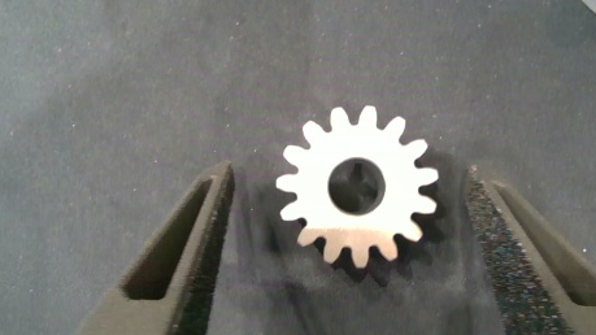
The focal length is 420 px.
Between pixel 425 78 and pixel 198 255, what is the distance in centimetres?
9.2

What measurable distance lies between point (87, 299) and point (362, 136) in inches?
4.15

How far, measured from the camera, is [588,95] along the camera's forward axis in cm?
13.2

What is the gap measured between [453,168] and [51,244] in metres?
0.135

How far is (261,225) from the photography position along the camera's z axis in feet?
0.451

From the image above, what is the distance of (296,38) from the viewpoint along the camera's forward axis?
0.139m

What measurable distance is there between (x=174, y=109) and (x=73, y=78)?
0.119ft

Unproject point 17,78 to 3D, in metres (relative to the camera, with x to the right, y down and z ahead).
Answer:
(-0.094, -0.030, 0.146)

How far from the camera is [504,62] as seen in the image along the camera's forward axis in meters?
0.135

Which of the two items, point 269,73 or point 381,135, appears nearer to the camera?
point 381,135

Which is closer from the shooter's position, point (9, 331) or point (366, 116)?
point (366, 116)

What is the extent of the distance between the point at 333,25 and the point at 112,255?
105 mm

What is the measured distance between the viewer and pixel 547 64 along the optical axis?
0.438 feet

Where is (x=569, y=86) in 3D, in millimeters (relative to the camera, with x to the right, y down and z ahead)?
(87, -26, 133)

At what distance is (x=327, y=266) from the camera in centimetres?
13.5

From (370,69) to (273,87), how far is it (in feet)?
0.105

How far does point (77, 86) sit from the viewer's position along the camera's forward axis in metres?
0.144

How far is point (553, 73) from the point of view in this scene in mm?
133

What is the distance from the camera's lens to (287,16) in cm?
14.0

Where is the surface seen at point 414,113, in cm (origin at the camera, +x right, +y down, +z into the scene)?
(3.8, -1.7, 13.5)

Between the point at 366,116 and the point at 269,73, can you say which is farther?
the point at 269,73
